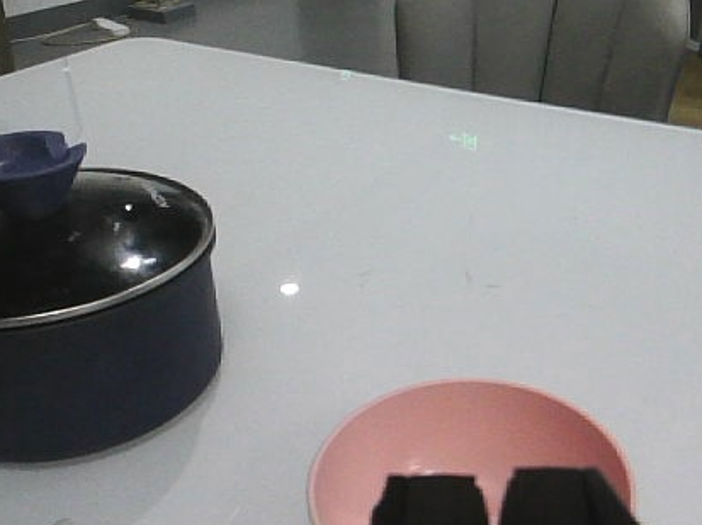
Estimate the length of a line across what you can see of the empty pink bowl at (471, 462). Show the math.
Real span ≈ 13.4 cm
Opposite edges: (308, 494), (602, 428)
Span in pixels = √((602 - 308)² + (494 - 428)²) = 301 px
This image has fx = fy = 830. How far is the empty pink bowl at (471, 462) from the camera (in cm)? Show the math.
Distance = focal length × real span / span in pixels = 830 × 13.4 / 301 = 37.0 cm
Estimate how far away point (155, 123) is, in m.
0.851
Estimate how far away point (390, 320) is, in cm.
55.1
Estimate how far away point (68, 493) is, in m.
0.413
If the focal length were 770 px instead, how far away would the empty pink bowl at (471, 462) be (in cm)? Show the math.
Distance = focal length × real span / span in pixels = 770 × 13.4 / 301 = 34.3 cm
